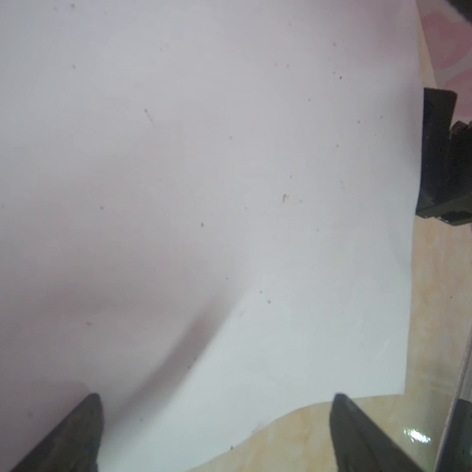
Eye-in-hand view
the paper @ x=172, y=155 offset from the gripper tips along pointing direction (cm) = 5.2
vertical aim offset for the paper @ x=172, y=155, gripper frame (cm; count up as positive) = 6.9
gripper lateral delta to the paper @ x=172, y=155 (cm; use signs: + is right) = -1.5
